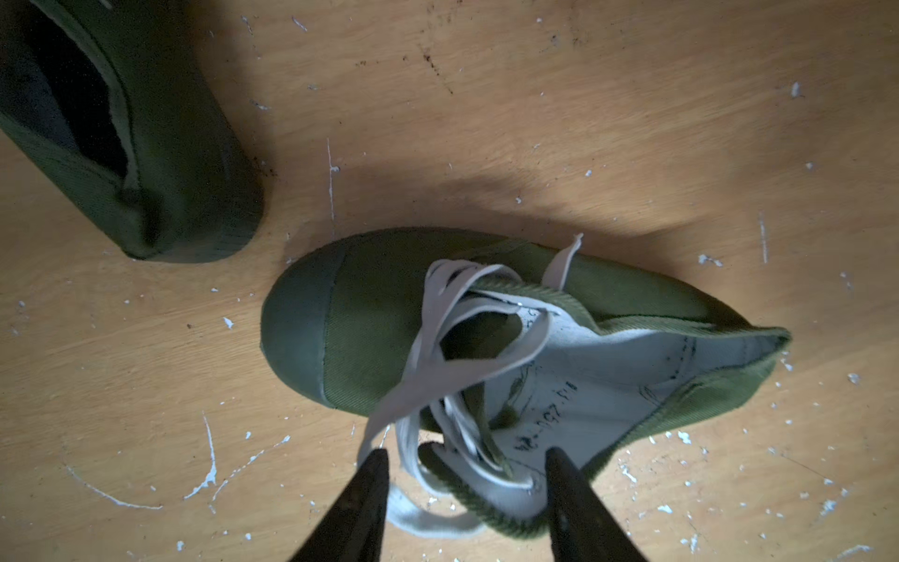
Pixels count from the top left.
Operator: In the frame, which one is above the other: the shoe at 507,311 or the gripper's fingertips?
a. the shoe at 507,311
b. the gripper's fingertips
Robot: a
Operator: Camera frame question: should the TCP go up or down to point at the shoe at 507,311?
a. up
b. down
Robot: a
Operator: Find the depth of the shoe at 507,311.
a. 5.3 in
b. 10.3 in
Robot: a
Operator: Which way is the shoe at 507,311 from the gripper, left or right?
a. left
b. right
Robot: b
